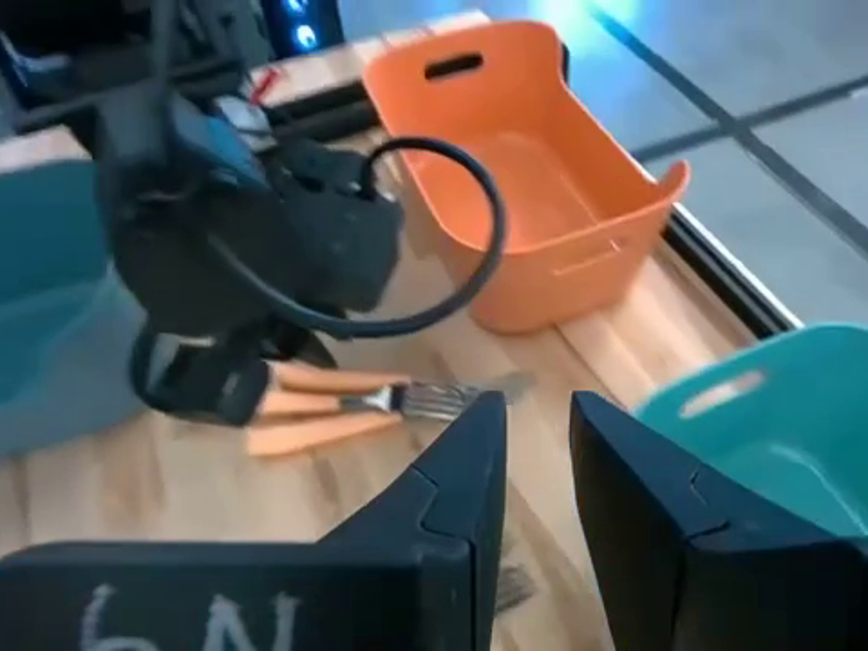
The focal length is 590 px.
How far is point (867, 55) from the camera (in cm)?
222.1
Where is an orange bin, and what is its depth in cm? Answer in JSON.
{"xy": [467, 87], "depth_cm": 57.2}
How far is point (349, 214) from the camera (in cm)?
28.6
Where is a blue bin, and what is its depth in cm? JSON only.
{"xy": [29, 310], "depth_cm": 50.1}
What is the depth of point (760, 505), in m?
0.066
